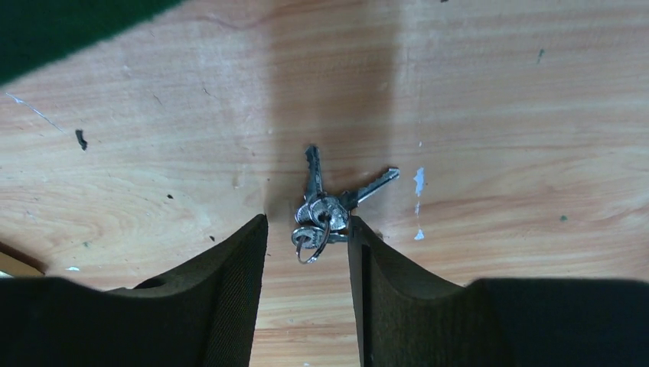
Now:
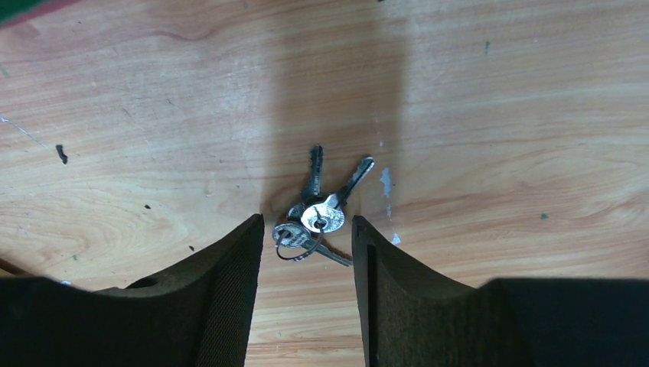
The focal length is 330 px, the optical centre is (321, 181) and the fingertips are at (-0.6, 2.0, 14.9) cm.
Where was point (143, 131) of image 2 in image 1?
[174, 119]
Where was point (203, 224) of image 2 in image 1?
[228, 215]
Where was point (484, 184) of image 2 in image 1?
[513, 186]
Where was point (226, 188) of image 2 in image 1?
[255, 181]
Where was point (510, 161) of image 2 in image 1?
[541, 166]
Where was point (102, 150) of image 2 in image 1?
[127, 137]
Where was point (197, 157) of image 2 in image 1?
[228, 149]
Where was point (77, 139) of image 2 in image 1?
[100, 125]
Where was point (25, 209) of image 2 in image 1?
[35, 195]
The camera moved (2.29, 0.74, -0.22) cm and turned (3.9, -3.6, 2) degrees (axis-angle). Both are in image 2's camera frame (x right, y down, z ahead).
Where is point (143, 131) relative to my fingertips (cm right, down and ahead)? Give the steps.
Same point in image 1: (174, 119)
Lens distortion: small
Without the rotation = (174, 119) rotated by (-3.9, 3.6, -2) degrees = (198, 148)
Disparity in x = 198 - 143 = 55 px
Pixels from centre = 198 - 321 = -123 px
Depth = (focal length * move right - pixels from centre * move ahead) / disparity = (330 * 2.29 - (-123) * (-0.22)) / 55 = (755.7 - 27.06) / 55 = 728.64 / 55 = 13.2 cm
Right of the camera = (x - centre x) * depth / focal length = (143 - 321) * 13.2 / 330 = -7.1 cm
Down from the camera = (y - centre y) * depth / focal length = (131 - 181) * 13.2 / 330 = -2.0 cm
From the fingertips = (right, down, depth) - fingertips = (-7.1, -2.0, 13.2) - (-0.6, 2.0, 14.9) = (-6.5, -4.0, -1.7) cm
If I closed now, would that point be between the fingertips? no
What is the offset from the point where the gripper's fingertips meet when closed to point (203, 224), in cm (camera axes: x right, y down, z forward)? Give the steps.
Same point in image 1: (228, 215)
Lens distortion: small
Without the rotation = (228, 215) rotated by (-3.9, 3.6, -2) degrees = (251, 240)
Disparity in x = 251 - 203 = 48 px
Pixels from centre = 251 - 321 = -70 px
Depth = (focal length * move right - pixels from centre * move ahead) / disparity = (330 * 2.29 - (-70) * (-0.22)) / 48 = (755.7 - 15.4) / 48 = 740.3 / 48 = 15.4 cm
Right of the camera = (x - centre x) * depth / focal length = (203 - 321) * 15.4 / 330 = -5.5 cm
Down from the camera = (y - centre y) * depth / focal length = (224 - 181) * 15.4 / 330 = 2.0 cm
From the fingertips = (right, down, depth) - fingertips = (-5.5, 2.0, 15.4) - (-0.6, 2.0, 14.9) = (-4.9, 0.0, 0.5) cm
If I closed now, would that point be between the fingertips? maybe
